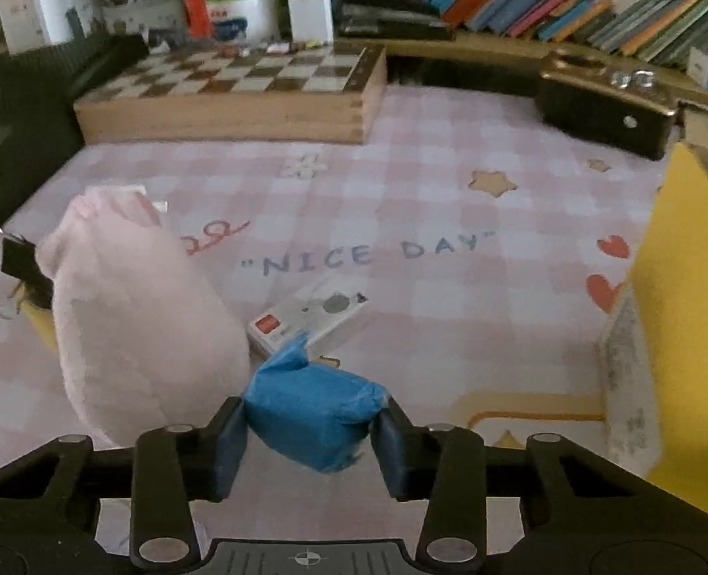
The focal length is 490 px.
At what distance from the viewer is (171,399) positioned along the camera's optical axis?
0.577 ft

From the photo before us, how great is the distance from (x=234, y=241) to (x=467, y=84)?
34.0 cm

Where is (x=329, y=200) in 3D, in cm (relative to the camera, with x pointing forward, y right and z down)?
(33.2, -1.6, -5.9)

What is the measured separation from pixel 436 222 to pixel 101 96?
346mm

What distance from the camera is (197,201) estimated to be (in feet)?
1.114

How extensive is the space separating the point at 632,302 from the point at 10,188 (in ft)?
1.531

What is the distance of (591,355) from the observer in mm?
231

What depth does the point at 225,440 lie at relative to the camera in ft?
0.336

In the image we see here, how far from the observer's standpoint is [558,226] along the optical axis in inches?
12.11

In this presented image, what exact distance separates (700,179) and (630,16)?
471 millimetres

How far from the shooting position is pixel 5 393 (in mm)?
217

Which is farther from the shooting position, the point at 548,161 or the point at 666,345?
the point at 548,161

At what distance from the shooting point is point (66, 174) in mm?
389

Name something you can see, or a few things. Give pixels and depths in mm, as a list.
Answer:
- blue packet (311, 413): 122 mm

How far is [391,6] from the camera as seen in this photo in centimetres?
48.5

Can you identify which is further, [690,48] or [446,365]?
[690,48]

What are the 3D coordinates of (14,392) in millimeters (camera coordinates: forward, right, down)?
(218, -185, 59)
